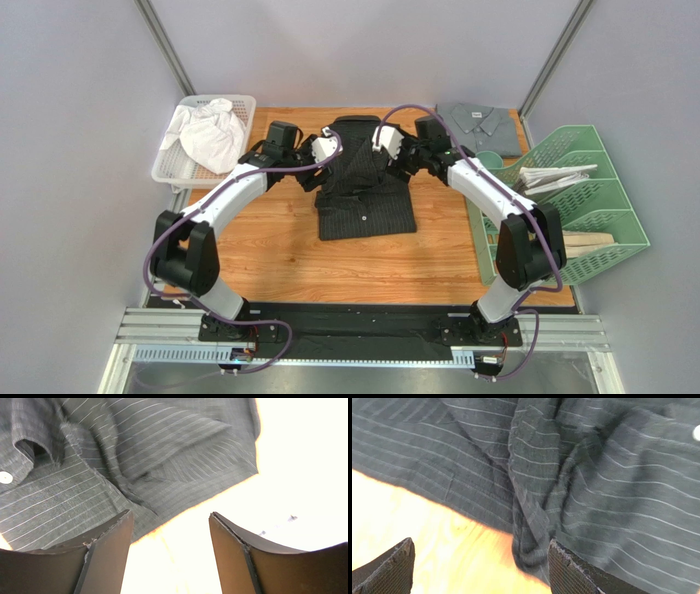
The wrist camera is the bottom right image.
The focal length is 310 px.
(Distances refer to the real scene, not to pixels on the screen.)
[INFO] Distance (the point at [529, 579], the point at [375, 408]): 23.0 cm
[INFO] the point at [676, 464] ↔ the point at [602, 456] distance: 5.2 cm
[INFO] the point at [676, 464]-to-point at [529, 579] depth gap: 4.4 cm
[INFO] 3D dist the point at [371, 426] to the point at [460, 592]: 19.2 cm
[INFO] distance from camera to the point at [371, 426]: 30.3 cm
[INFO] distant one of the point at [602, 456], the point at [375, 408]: The point at [375, 408]
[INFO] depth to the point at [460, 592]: 29.1 cm
